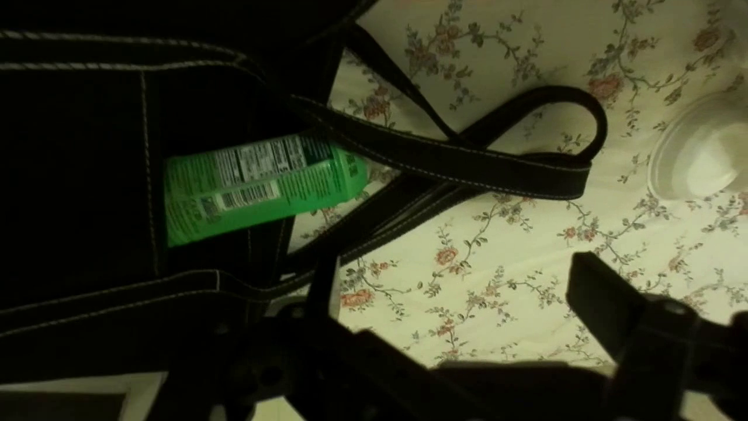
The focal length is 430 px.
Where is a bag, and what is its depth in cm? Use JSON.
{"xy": [76, 175], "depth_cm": 27.8}
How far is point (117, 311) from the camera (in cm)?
37.7
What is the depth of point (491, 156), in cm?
33.7
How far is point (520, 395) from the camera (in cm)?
8.7
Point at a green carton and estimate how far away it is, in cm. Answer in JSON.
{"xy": [258, 190], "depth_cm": 31.1}
